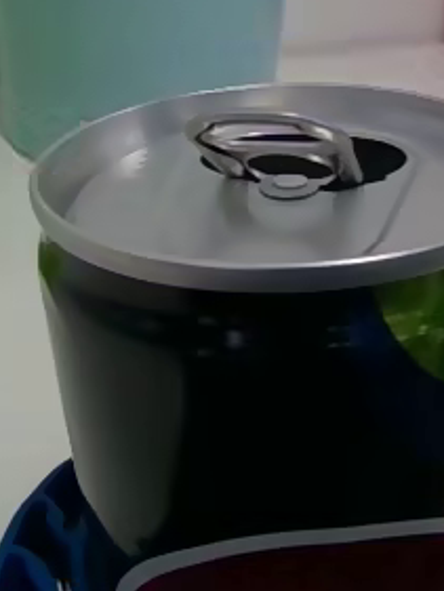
Q: How far into the scene is pixel x=114, y=28, counting from the camera? I need it in mm.
A: 380
Q: For this photo, is pixel x=369, y=78 or pixel x=32, y=390 closer to the camera?
A: pixel x=32, y=390
Q: Quick one: depth of pixel x=325, y=78? I need it in mm.
A: 572
Q: How much distance separates the camera from pixel x=26, y=377? I need it in mm.
A: 299
